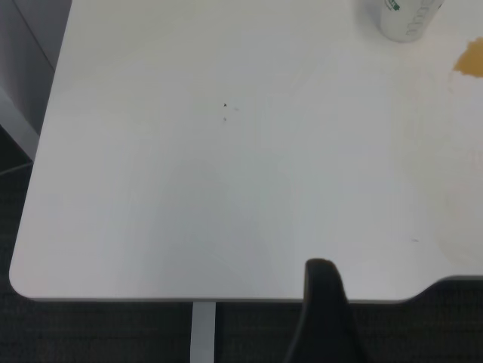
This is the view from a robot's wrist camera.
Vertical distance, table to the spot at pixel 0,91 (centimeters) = 2.8
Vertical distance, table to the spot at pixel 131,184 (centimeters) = 0.0
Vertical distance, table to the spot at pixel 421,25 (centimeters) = 3.1
